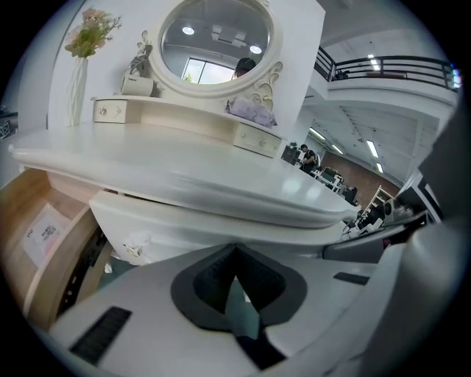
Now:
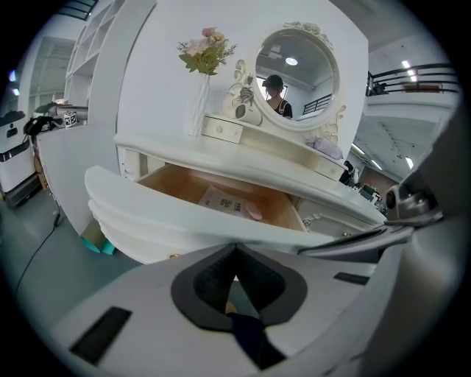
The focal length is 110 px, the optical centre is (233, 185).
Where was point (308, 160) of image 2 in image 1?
[228, 132]
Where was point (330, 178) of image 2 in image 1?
[258, 153]
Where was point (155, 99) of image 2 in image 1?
out of view
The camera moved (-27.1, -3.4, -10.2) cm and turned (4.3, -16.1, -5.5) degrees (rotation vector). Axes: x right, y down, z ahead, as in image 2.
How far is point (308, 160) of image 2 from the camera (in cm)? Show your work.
Same point in image 1: (228, 132)
Lens distortion: too large to triangulate
Depth by eye ≈ 47.7 cm
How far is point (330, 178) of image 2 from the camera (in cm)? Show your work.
Same point in image 1: (258, 153)
Lens distortion: too large to triangulate
Depth by eye ≈ 43.2 cm
